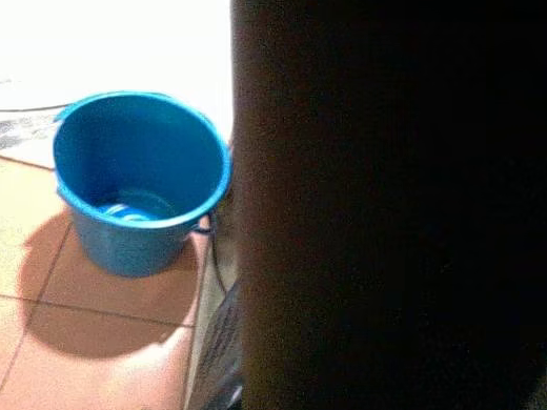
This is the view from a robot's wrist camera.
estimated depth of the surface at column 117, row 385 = 0.70 m
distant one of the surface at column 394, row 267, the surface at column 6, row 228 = The surface at column 6, row 228
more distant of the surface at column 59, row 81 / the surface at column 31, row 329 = The surface at column 59, row 81
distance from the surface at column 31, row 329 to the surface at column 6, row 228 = 0.20 m
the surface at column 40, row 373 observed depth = 0.68 m
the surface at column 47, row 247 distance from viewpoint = 0.79 m
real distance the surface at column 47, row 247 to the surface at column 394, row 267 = 0.85 m
